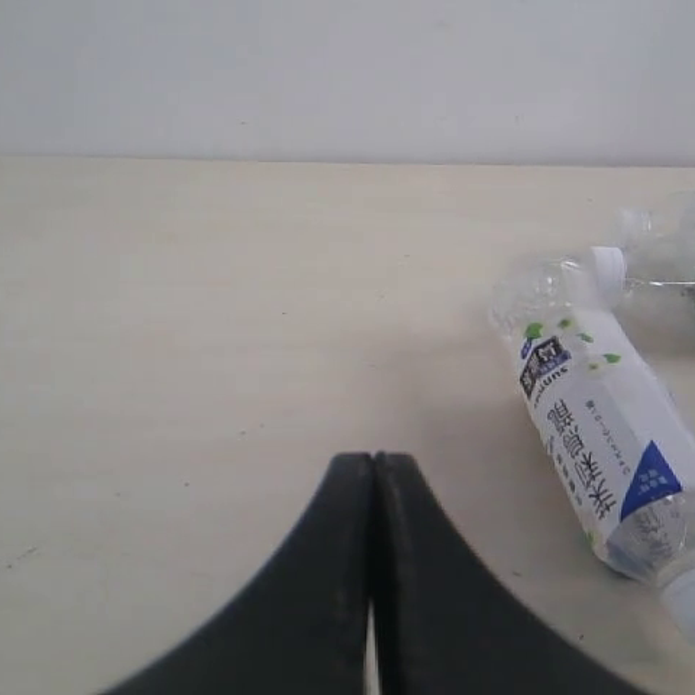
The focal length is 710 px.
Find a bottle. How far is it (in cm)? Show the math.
Pixel: (656, 507)
Endpoints: (568, 491), (679, 418)
Size in pixels = √((679 - 568)² + (491 - 418)²) = 133 px
Physical size ≈ 5.9 cm
Depth = focal length × physical size / size in pixels = 710 × 5.9 / 133 = 31.5 cm
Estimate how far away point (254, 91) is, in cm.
62.2
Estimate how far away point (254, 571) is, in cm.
30.8
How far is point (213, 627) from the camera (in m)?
0.068
